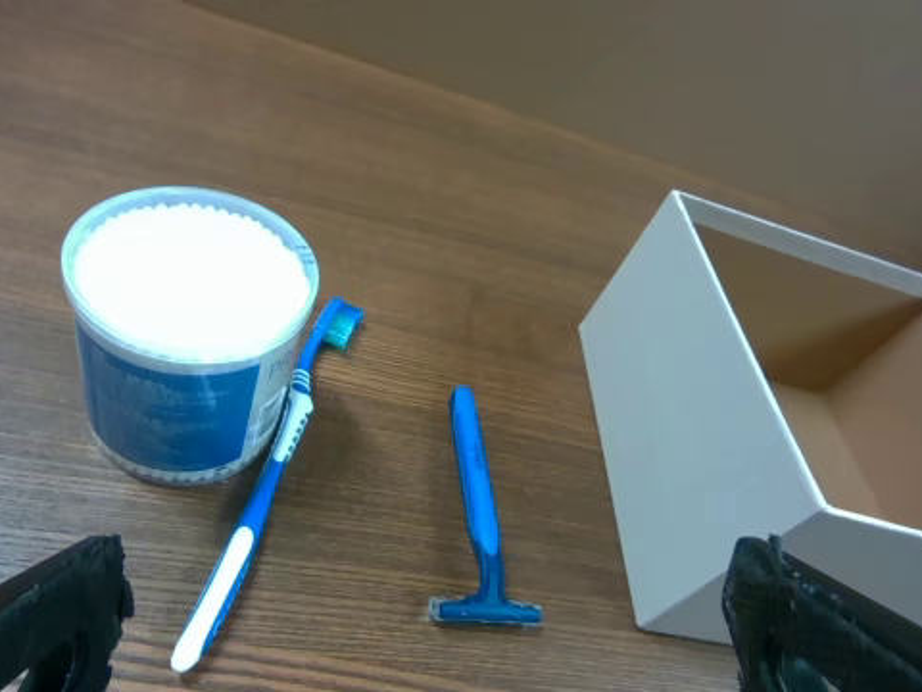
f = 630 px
the container near x=183, y=414 distance from viewpoint = 201 mm
the container near x=183, y=414 lateral position vs fingertips = Left 79 mm
